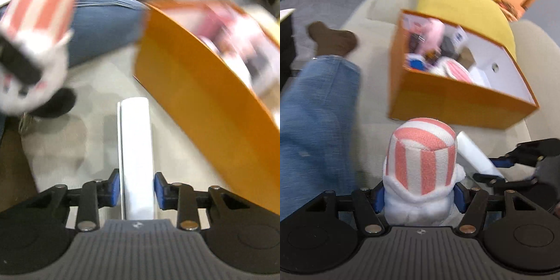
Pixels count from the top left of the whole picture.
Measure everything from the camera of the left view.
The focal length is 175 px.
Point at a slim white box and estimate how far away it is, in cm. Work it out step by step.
Location: (137, 144)
Edges: (119, 159), (152, 157)
Size in the image = sqrt((152 - 119)**2 + (159 - 157)**2) = 33 px
Physical size ~ 2.5 cm
Distance = focal length * physical size / size in the image = 175 * 2.5 / 33 = 13.3 cm
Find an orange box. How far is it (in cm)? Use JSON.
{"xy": [223, 121], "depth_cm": 15.3}
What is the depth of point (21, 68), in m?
0.099
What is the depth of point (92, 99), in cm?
21.8
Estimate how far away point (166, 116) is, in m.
0.220
